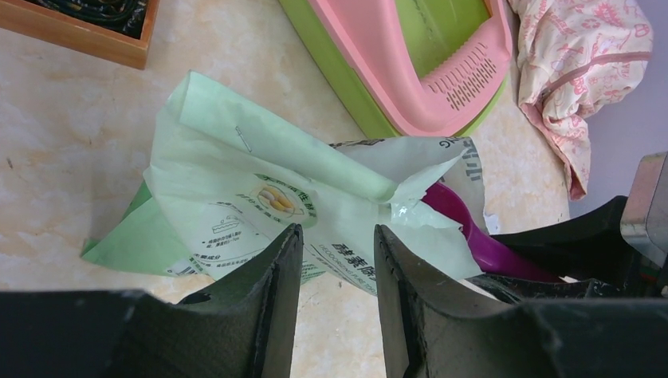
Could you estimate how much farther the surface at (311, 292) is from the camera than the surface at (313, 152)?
The surface at (311, 292) is farther by 243 mm.

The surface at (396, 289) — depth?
Estimated at 91 mm.

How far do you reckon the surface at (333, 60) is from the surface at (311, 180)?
~256 mm

